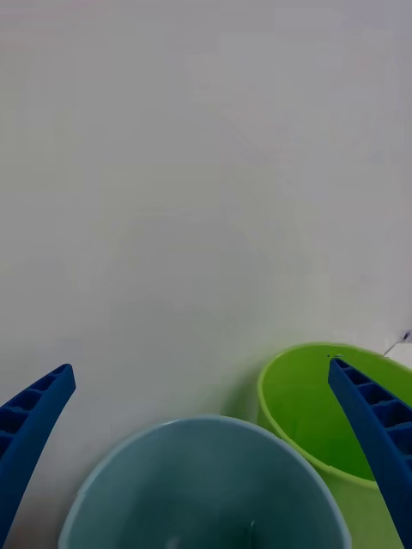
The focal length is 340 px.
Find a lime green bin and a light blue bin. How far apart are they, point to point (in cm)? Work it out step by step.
Lime green bin: pixel (300, 404), depth ≈ 37.3 cm
Light blue bin: pixel (196, 481), depth ≈ 28.0 cm
Difference across the image ≈ 11.7 cm
Depth difference = 37.3 - 28.0 = 9.3 cm
Straight-line distance = √(difference across the image² + depth difference²) = √(11.7² + 9.3²) = 14.9 cm
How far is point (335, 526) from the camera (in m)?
0.200
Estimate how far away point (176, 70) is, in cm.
18.8
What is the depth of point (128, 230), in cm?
20.0
